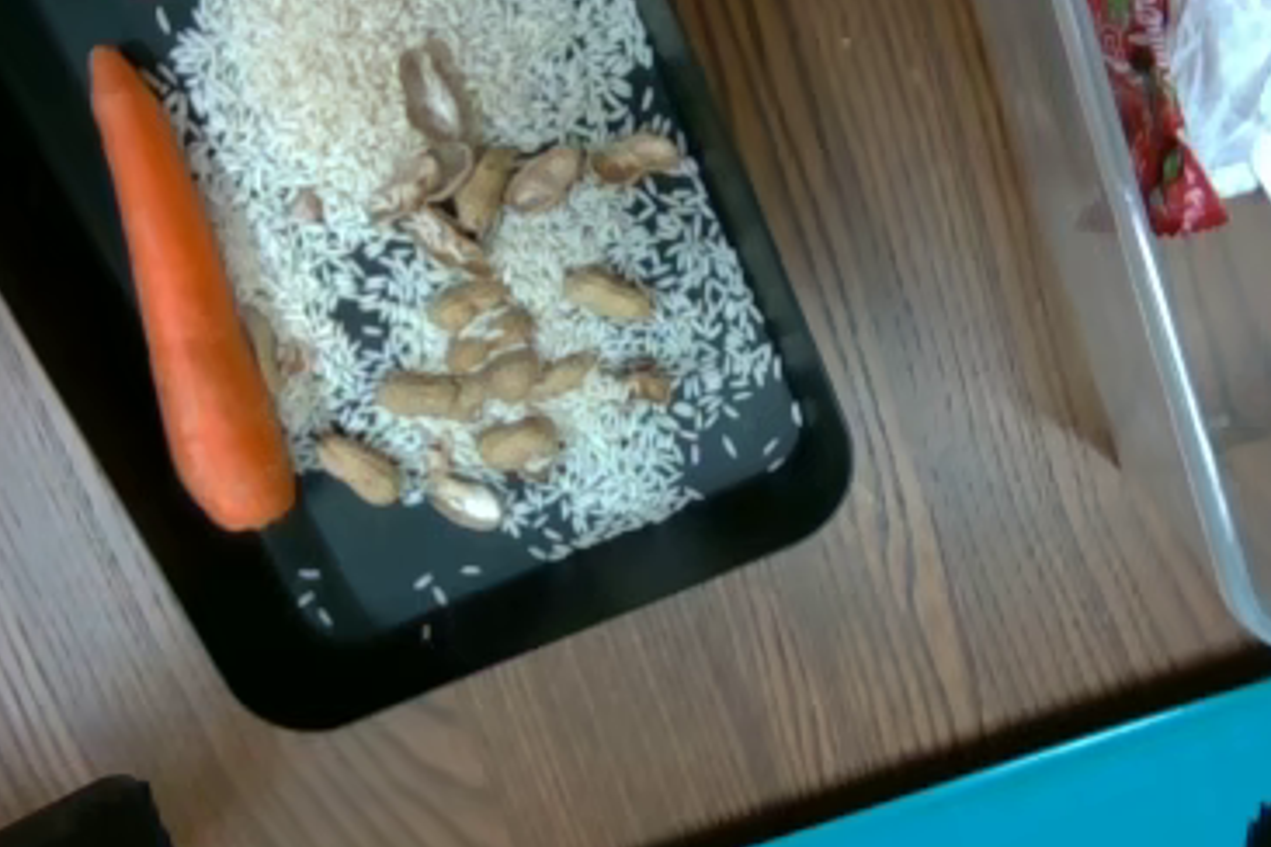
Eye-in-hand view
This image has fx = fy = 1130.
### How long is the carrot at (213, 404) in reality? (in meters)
0.135m.

